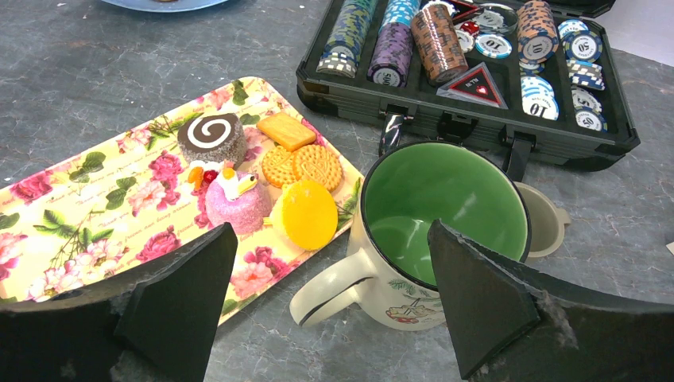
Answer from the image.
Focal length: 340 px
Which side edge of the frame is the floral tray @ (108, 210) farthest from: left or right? Right.
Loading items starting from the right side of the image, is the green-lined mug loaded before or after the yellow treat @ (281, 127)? Before.
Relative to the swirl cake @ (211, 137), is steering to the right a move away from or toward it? Away from.
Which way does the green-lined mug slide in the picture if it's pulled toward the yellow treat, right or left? Left.
